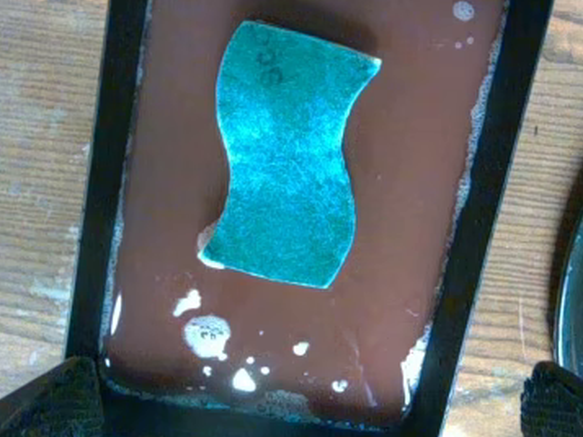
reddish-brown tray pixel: (113,152)
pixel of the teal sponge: (283,152)
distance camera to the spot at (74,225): 27.9 centimeters
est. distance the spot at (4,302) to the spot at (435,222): 23.2 centimeters
